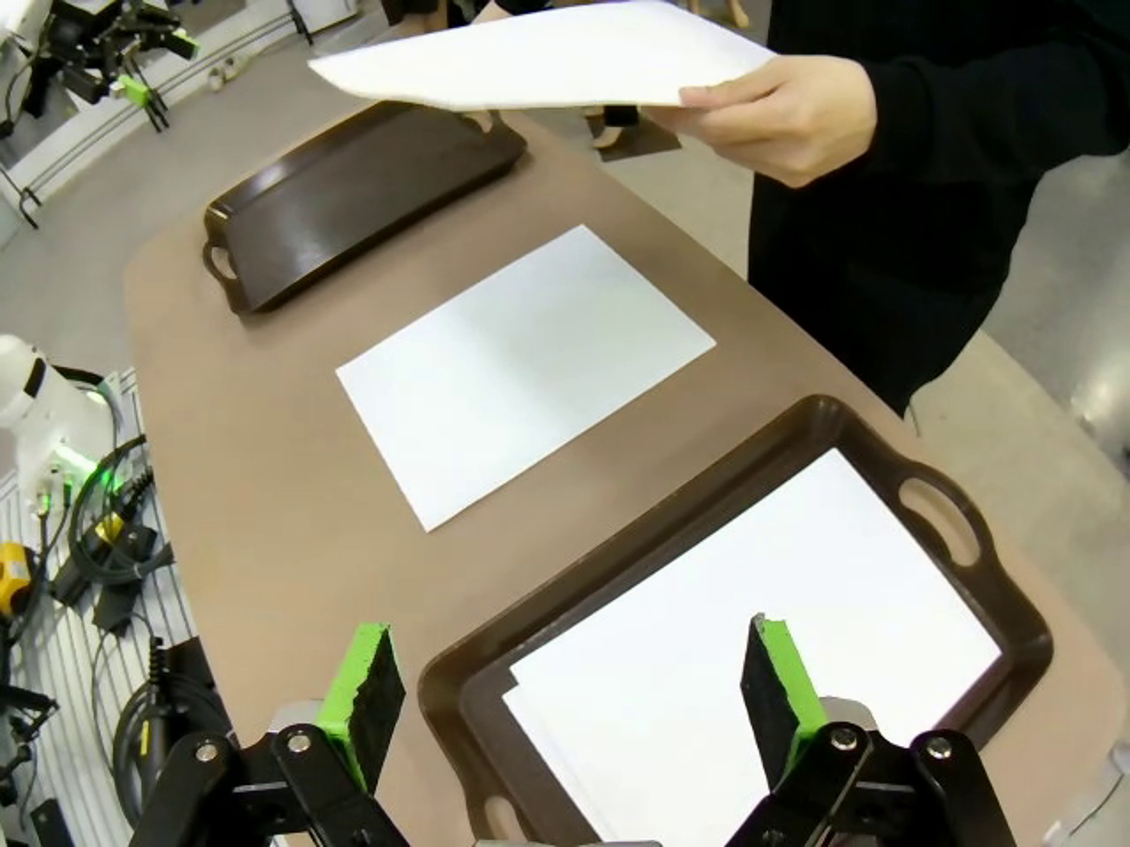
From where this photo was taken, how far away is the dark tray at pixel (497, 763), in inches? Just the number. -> 15.7
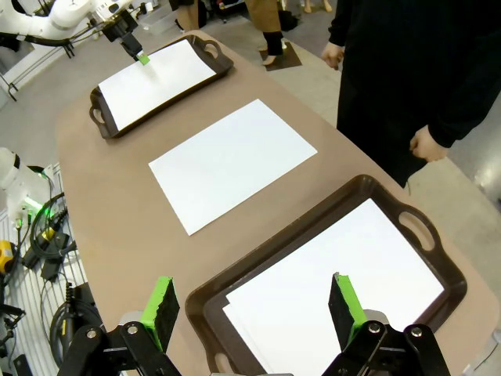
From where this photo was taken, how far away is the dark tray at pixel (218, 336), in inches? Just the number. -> 15.8
